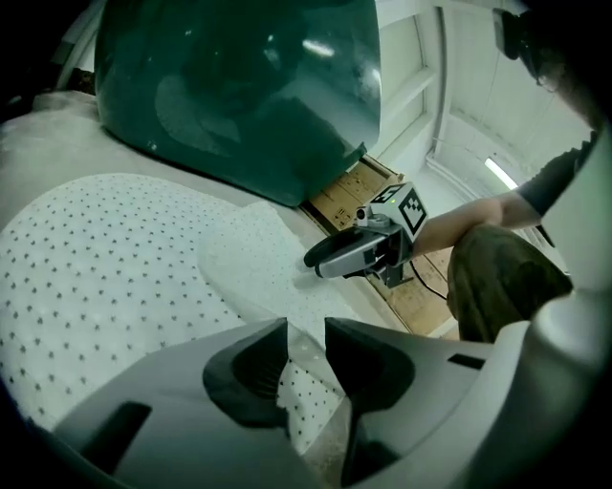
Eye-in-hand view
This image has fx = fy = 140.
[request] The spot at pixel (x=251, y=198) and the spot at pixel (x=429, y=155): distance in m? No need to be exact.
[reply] 5.1 metres.
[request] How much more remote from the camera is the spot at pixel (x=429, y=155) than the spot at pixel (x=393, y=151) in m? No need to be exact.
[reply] 0.6 metres.
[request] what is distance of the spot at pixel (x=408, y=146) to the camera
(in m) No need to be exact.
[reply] 2.2 metres.
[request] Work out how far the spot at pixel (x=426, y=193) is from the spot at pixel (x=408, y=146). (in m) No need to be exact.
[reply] 1.7 metres.
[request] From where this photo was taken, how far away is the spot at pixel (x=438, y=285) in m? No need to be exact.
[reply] 0.6 metres.
